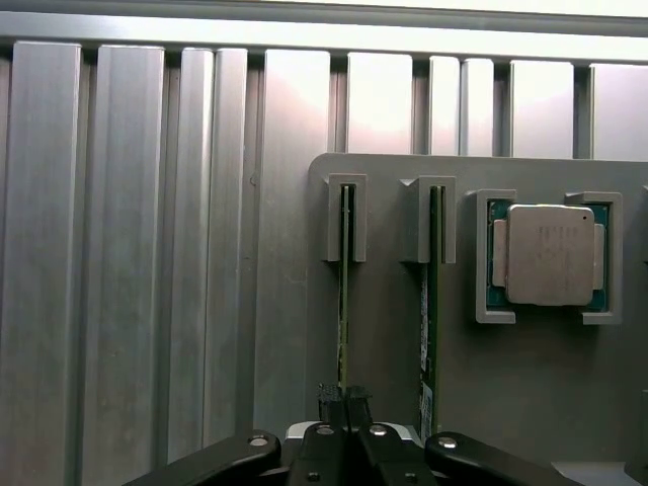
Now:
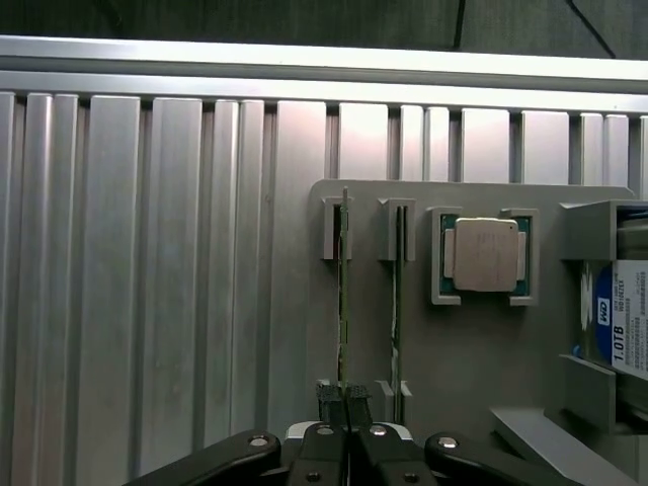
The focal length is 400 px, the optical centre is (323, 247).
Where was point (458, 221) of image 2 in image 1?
[512, 208]
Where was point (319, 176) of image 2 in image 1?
[321, 151]
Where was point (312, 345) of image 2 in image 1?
[311, 378]
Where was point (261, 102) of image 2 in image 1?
[244, 52]
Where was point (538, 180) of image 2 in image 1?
[613, 156]
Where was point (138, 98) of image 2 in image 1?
[78, 45]
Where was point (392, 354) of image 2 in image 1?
[421, 392]
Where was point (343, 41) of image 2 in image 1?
hidden
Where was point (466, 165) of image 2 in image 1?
[516, 137]
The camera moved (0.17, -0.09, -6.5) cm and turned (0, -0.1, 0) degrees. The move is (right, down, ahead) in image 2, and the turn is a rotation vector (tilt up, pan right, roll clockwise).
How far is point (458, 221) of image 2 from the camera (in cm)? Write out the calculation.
In image 1: (512, 208)
Lens distortion: small
Corrected for the turn = (512, 208) rotated by (0, 0.1, 0) degrees = (513, 208)
Disparity in x = 513 − 458 = 55 px
Pixels from centre = 513 − 323 = 190 px
Depth = (focal length × move right − pixels from centre × move ahead) / disparity = (400 × 0.17 − 190 × (-6.5)) / 55 = (68 − (-1235)) / 55 = 1303 / 55 = 23.7 cm
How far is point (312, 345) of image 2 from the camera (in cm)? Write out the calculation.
In image 1: (311, 378)
Lens distortion: small
Corrected for the turn = (311, 378) rotated by (0, 0.1, 0) degrees = (312, 378)
Disparity in y = 378 − 345 = 33 px
Pixels from centre = 378 − 247 = 131 px
Depth = (focal length × move down − pixels from centre × move ahead) / disparity = (400 × (-0.09) − 131 × (-6.5)) / 33 = (-36 − (-851.5)) / 33 = 815.5 / 33 = 24.7 cm
